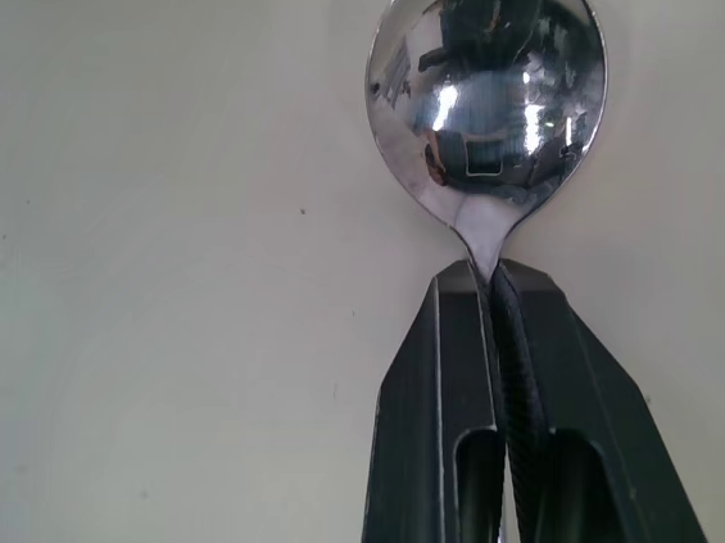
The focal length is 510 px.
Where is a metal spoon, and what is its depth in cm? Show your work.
Position in the image: (485, 77)
Edge pixels: (383, 14), (576, 167)
Apparent size = sqrt((576 - 383)^2 + (167 - 14)^2) = 246 px
Physical size: about 4.7 cm
Distance from the camera = focal length * physical size / apparent size = 510 * 4.7 / 246 = 9.7 cm
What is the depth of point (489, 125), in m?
0.096
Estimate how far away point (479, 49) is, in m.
0.095
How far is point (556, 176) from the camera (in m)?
0.096
